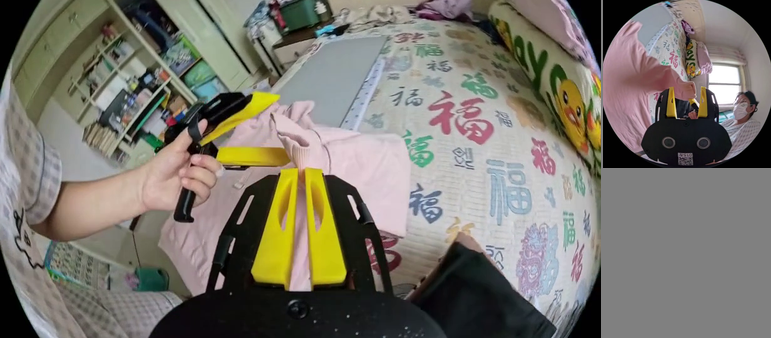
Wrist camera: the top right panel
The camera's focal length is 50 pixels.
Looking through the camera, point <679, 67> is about 0.726m away.
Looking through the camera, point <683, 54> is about 0.889m away.
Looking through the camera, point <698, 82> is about 1.559m away.
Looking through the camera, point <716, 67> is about 1.696m away.
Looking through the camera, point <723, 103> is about 1.512m away.
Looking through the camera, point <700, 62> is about 0.925m away.
